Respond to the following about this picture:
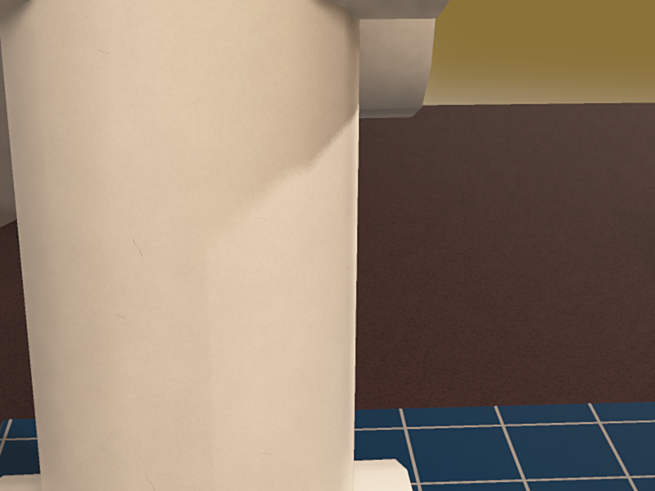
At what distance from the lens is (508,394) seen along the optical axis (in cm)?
257.6

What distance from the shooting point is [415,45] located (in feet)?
1.271

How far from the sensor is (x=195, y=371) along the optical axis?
25.2cm

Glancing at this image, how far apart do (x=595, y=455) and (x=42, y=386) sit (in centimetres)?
38.0

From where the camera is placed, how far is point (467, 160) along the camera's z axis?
405.0 cm

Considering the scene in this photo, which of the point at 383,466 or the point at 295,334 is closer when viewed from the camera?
the point at 295,334

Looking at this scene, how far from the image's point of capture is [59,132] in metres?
0.239

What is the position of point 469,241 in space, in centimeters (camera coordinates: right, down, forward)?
(39.9, -1.0, 337.7)

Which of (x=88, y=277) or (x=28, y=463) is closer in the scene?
(x=88, y=277)

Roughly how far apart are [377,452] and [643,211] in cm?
316.5

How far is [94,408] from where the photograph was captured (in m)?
0.260

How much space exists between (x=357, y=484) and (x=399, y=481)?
0.036ft

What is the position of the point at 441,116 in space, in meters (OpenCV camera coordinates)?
(0.431, -0.487, 4.540)

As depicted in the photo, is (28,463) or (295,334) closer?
(295,334)

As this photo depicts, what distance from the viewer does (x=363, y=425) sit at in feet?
2.017

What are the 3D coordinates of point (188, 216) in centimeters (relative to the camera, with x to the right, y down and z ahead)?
(-2.8, -0.6, 23.9)

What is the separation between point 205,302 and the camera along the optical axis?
0.246m

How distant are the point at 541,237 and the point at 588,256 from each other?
0.564ft

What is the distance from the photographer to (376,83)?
1.308 ft

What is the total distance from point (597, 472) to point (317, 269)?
0.358m

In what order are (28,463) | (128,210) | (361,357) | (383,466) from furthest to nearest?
1. (361,357)
2. (28,463)
3. (383,466)
4. (128,210)

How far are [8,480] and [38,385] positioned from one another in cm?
6.2

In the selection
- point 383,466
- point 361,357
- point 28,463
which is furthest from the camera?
point 361,357
